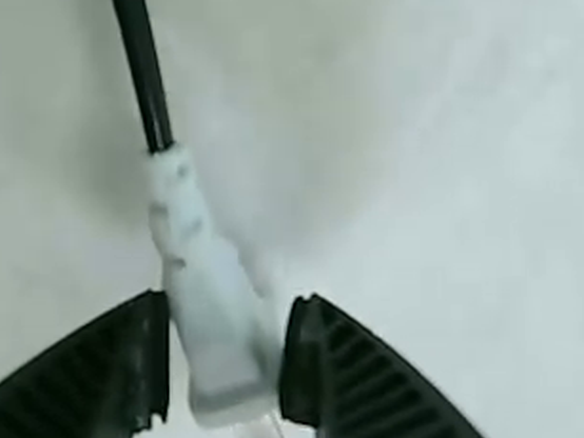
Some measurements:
Compute the depth of the plug at <212, 336> in camera coordinates. Give it in cm. Tell me briefly.
It's about 12.7 cm away.
Point <19, 202> — depth? Give it in cm. Tell me briefly.
Its depth is about 12.9 cm.
What's the z-distance of point <352, 126> from the camera? Give it in cm. Tell me briefly.
Maybe 12.6 cm.
Straight-line distance, the plug at <212, 336> to point <19, 202>? Give it in cm. Tell me briefly.
Around 3.6 cm, point to point.
how far away is point <147, 336> from point <562, 265>
Give it in cm. Tell me briefly.
My estimate is 6.5 cm.
